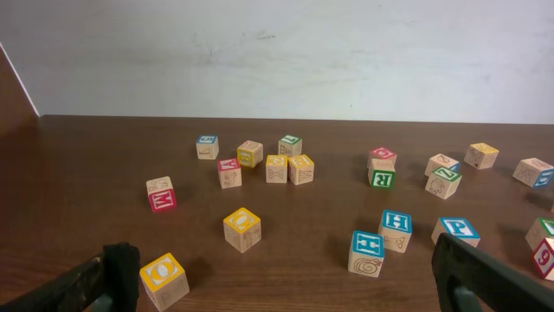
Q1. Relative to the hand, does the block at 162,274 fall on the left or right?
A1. left

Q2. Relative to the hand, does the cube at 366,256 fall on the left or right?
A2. right

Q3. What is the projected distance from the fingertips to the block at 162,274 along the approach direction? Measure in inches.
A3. 4.2

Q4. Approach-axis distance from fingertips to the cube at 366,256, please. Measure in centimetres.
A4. 12.9

